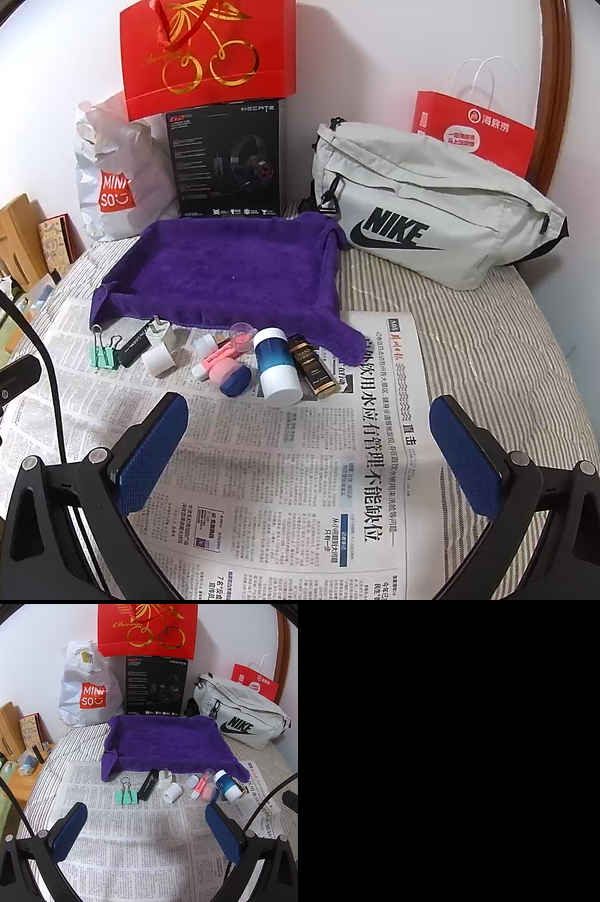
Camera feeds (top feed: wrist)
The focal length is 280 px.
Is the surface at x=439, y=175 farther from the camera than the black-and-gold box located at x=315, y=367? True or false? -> True.
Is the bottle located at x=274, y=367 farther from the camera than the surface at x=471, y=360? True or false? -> False.
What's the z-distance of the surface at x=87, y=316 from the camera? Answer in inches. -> 13.6 in or so.
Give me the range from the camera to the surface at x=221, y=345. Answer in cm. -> Approximately 30.4 cm.
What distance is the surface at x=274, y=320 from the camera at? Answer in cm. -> The camera is 31.0 cm from the surface at x=274, y=320.
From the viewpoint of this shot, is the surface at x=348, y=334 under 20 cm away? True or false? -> False.
